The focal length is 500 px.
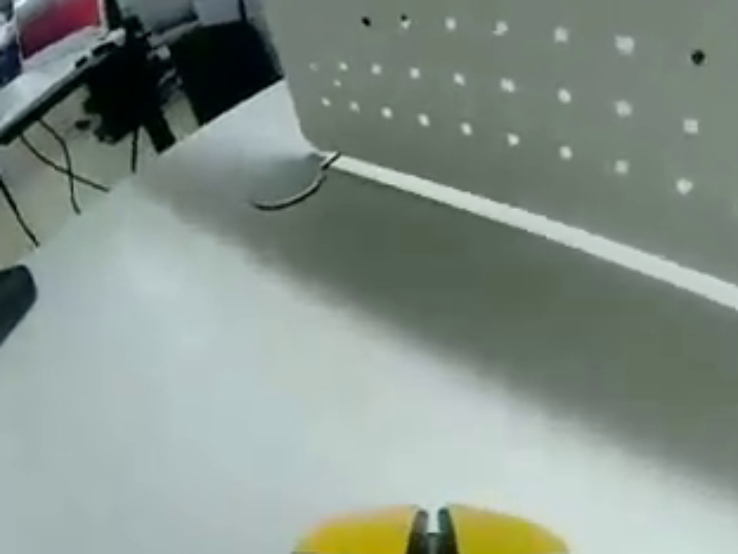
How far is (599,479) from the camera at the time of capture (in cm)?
14.0

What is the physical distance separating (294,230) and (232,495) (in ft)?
0.514

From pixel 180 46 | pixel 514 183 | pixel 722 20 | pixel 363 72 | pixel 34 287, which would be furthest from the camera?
pixel 180 46

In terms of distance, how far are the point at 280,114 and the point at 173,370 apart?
27.2 centimetres

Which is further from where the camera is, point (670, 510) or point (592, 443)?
point (592, 443)

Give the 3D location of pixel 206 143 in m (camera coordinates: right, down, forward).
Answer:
(-0.148, -0.119, 0.425)

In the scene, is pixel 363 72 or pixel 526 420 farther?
pixel 363 72

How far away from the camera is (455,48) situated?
19.5 cm

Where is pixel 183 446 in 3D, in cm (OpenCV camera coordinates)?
(-7.9, 7.0, 19.2)

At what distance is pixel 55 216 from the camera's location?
8.123 ft

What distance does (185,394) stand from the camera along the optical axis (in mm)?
213

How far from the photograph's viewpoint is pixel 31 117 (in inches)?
15.95

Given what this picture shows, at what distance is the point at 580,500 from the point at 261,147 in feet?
1.098

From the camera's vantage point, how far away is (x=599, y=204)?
19.3cm

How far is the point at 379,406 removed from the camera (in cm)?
18.5

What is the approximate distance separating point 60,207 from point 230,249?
289.2 cm

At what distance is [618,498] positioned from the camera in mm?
133

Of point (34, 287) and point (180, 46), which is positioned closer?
point (34, 287)

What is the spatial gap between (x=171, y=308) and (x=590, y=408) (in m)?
0.214

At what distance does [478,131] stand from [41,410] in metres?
0.272

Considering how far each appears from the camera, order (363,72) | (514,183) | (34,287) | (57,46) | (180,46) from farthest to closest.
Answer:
(180,46) → (57,46) → (34,287) → (363,72) → (514,183)

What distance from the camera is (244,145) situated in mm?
395

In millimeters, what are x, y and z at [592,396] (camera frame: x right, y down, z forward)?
(79, 43, 164)
